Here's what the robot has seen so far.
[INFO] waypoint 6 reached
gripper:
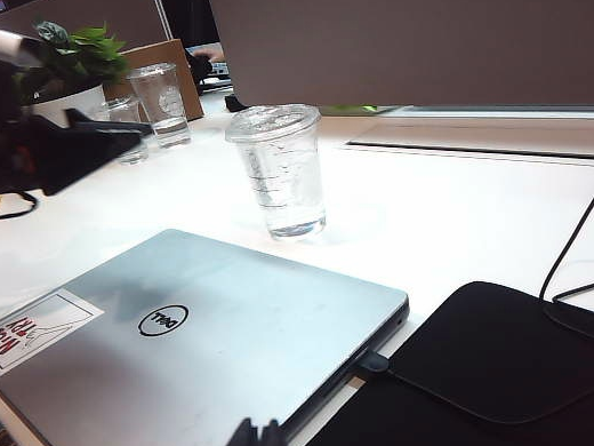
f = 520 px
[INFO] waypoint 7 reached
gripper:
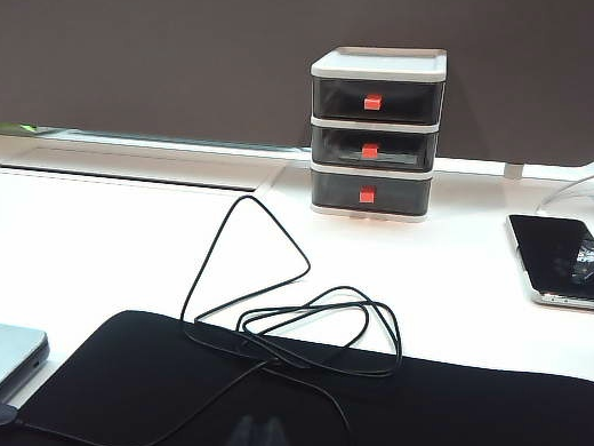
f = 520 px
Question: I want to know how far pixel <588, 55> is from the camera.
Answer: 23.4 in.

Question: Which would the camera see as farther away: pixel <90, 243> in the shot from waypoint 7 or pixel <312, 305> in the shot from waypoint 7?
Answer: Pixel <90, 243> in the shot from waypoint 7.

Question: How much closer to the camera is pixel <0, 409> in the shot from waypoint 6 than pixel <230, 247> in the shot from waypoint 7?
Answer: 5.6 in.

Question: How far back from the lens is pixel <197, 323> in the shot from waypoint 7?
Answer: 15.3 in.

